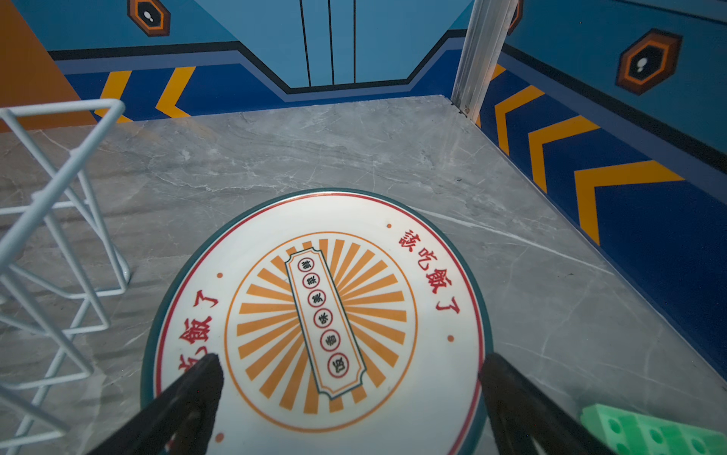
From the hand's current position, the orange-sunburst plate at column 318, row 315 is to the left.
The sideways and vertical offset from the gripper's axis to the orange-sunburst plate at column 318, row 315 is 2 centimeters left and 3 centimeters down.
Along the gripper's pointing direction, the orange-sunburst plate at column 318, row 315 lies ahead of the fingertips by 5 centimeters.
